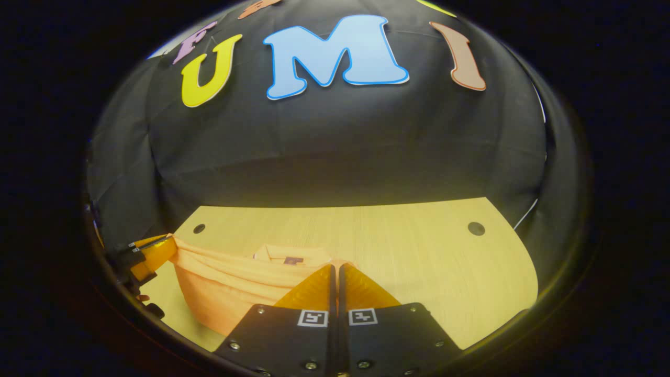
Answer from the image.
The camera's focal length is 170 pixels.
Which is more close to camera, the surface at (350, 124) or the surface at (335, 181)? surface at (350, 124)
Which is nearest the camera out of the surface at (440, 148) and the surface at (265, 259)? surface at (265, 259)
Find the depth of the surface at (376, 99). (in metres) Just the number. 0.324
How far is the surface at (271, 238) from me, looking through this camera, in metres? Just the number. 0.384
